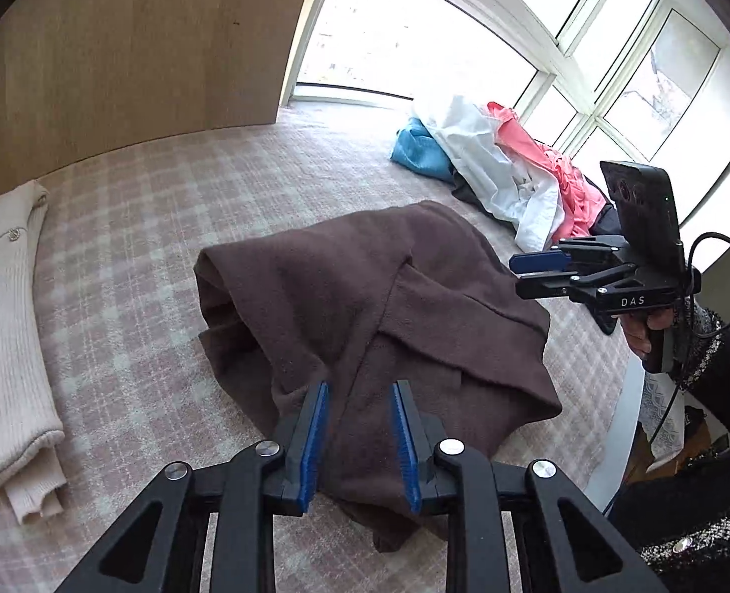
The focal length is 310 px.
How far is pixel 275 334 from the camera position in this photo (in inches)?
5.16

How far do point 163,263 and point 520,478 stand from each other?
0.259 m

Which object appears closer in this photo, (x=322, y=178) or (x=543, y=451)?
(x=543, y=451)

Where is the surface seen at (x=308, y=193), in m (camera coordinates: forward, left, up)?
(0.311, 0.060, 0.110)

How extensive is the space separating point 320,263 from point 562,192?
43.6 cm

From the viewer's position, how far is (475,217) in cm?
40.4

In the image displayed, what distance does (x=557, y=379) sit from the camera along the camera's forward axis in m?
0.247

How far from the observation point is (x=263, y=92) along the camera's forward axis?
13.26 inches

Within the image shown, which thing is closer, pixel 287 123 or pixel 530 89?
pixel 287 123

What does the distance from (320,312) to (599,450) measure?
29.8 centimetres

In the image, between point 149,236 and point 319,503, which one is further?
point 149,236

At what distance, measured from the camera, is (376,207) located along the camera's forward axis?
328mm

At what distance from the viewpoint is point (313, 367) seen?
13.4cm

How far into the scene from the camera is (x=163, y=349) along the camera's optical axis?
16.8 centimetres

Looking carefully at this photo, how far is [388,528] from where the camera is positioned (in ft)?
0.405

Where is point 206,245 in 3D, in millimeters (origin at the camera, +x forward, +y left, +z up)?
(230, 132, 44)

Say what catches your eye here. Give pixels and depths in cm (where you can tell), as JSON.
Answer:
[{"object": "wooden headboard", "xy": [129, 58]}, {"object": "brown garment", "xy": [365, 309], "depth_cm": 14.8}, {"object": "pink plaid bed cover", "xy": [164, 209], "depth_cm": 24.2}, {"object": "folded cream sweater", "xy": [4, 329]}]

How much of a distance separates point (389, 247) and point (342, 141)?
1.030 feet
